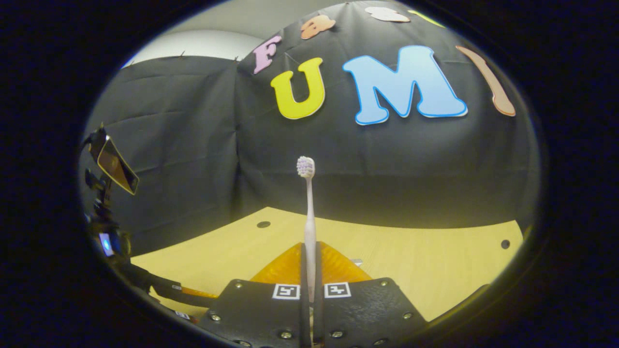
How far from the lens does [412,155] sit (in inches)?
15.90

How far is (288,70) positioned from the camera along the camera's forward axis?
0.618m

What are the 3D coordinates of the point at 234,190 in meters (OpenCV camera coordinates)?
(-0.527, 0.101, 0.991)

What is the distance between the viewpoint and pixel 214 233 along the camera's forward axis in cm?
51.6

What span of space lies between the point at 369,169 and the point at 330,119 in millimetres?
268

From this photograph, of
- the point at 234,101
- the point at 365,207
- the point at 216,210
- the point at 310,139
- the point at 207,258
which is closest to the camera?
the point at 207,258

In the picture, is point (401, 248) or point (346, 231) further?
point (346, 231)

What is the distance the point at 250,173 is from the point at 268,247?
2.191 feet

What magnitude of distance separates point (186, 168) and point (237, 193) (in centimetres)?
43.3

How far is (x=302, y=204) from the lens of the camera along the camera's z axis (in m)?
0.751

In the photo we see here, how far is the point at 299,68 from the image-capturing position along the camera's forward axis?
1.923ft

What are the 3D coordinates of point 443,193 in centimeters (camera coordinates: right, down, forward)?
(42.1, 5.4, 35.4)

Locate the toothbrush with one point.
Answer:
(309, 212)

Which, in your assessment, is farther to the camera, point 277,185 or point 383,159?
point 277,185

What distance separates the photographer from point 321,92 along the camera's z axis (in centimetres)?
56.0

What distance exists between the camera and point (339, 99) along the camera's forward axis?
522 millimetres

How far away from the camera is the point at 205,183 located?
2.550 ft

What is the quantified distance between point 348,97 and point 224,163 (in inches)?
33.84
